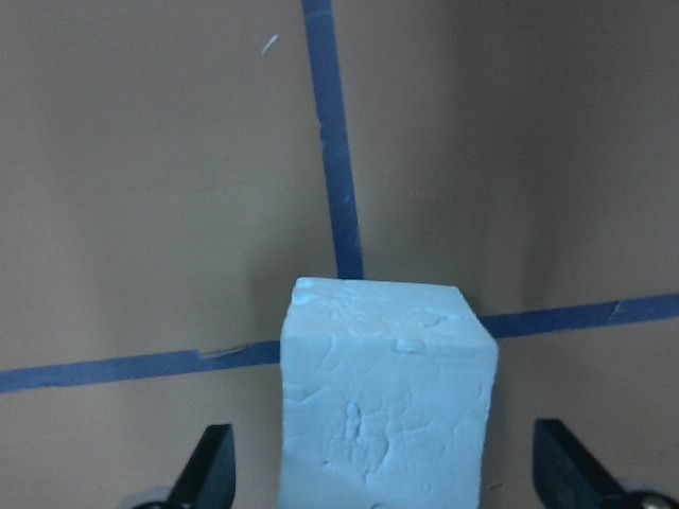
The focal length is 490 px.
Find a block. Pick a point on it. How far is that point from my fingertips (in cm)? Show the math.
Where the fingertips would meet: pixel (380, 432), depth ≈ 16.0 cm
Block: pixel (387, 363), depth ≈ 13.3 cm
Forward = object depth - fingertip depth = 13.3 - 16.0 = -2.7 cm
Right of the fingertips ≈ 0.0 cm
Down from the fingertips ≈ -2.9 cm
Distance = sqrt(forward^2 + right^2 + down^2) = sqrt((-2.7)^2 + 0.0^2 + (-2.9)^2) = 4.0 cm
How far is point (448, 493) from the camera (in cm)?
14.0
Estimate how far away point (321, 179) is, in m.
0.177
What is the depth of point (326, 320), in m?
0.144
